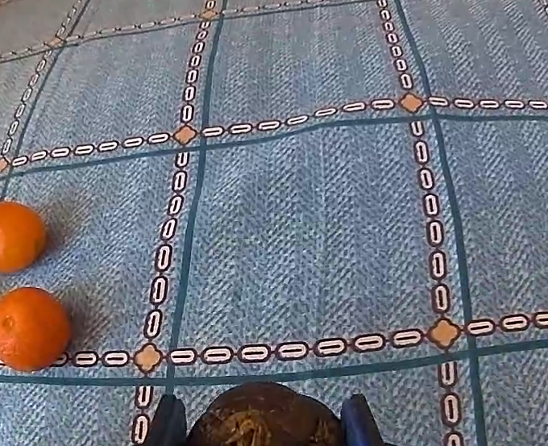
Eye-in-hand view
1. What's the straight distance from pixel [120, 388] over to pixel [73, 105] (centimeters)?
19.4 cm
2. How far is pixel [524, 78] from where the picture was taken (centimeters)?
26.9 cm
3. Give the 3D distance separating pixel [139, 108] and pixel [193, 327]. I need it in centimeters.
15.0 cm
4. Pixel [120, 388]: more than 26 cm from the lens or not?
No
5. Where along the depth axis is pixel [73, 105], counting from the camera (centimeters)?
30.3 cm
